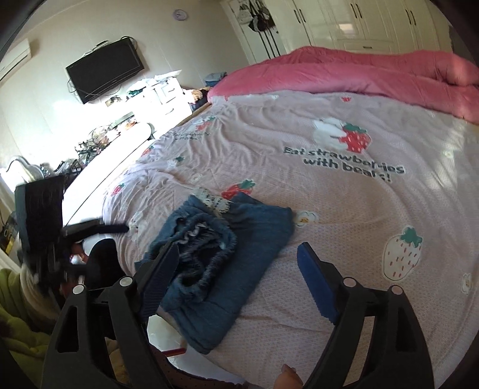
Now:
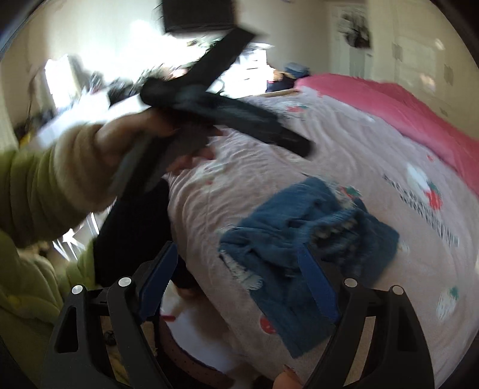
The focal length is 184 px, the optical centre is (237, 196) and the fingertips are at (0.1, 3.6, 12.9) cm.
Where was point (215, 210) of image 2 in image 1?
[142, 251]
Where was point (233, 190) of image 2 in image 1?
[149, 230]
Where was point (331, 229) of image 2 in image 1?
[179, 242]
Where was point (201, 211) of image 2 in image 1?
[134, 256]
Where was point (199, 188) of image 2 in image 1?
[130, 239]
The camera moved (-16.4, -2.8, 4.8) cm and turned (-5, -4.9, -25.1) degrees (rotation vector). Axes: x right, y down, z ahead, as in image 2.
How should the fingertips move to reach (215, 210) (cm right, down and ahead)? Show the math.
In image 1: (142, 251)
Lens distortion: too large to triangulate
Depth: about 32.0 cm
Right of the camera = (x - centre x) * depth / focal length = (215 - 237) * 32.0 / 184 = -3.8 cm
Down from the camera = (y - centre y) * depth / focal length = (210 - 196) * 32.0 / 184 = 2.4 cm
From the fingertips = (right, down, depth) - fingertips = (-3.8, 2.4, 32.0) - (0.1, 3.6, 12.9) = (-3.9, -1.2, 19.1) cm
Is that point where the fingertips would close? no
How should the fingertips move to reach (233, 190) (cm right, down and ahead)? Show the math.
In image 1: (149, 230)
Lens distortion: too large to triangulate
Depth: about 34.6 cm
Right of the camera = (x - centre x) * depth / focal length = (233 - 237) * 34.6 / 184 = -0.8 cm
Down from the camera = (y - centre y) * depth / focal length = (190 - 196) * 34.6 / 184 = -1.1 cm
From the fingertips = (right, down, depth) - fingertips = (-0.8, -1.1, 34.6) - (0.1, 3.6, 12.9) = (-0.9, -4.7, 21.7) cm
Is that point where the fingertips would close? no
